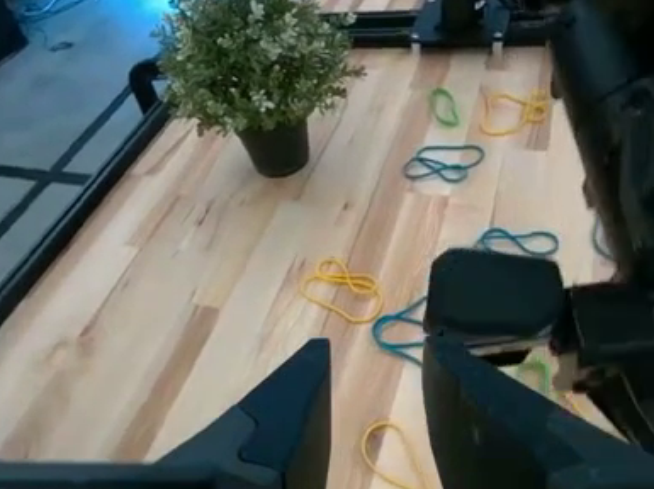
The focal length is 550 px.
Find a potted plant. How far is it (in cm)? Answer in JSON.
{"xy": [253, 65], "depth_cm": 48.5}
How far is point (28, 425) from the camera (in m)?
0.46
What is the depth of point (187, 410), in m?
0.45
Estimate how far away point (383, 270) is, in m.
0.51
